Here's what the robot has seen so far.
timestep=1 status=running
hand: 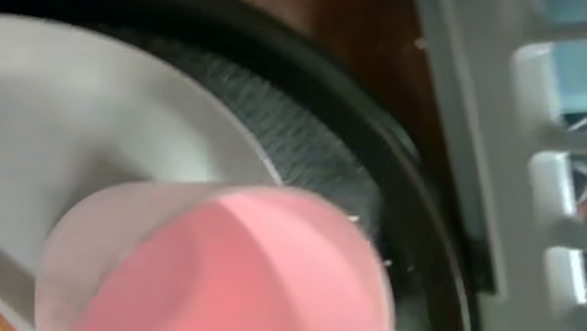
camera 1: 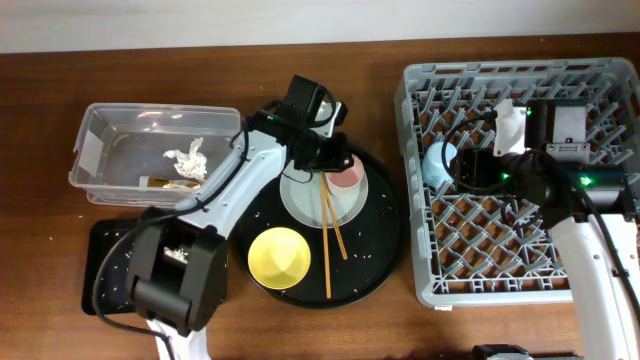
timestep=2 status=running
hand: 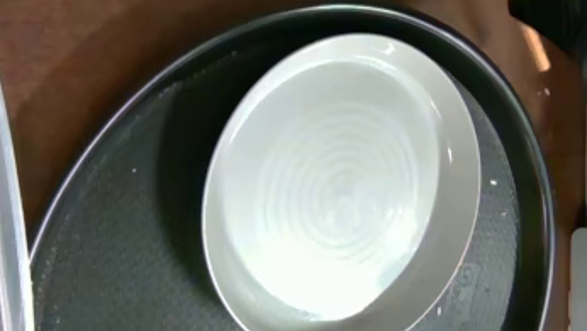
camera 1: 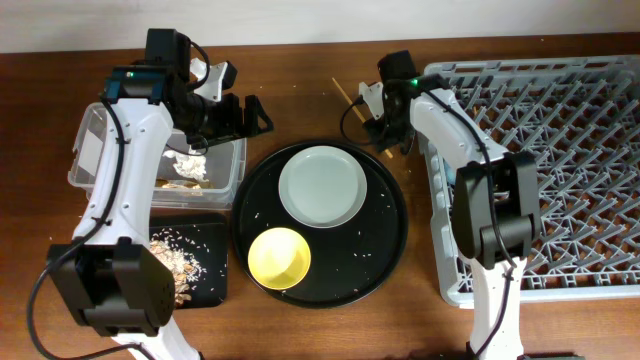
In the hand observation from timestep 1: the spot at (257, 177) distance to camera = 187 millimetres.
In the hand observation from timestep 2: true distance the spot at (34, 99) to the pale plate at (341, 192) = 169 millimetres.
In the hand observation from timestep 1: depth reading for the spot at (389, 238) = 241 millimetres.
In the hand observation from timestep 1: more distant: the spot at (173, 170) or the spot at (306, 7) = The spot at (306, 7).
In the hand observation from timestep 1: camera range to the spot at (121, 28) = 174 millimetres.
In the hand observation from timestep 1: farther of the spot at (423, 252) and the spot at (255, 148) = The spot at (423, 252).
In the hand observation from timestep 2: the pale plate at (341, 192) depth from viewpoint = 326 millimetres.
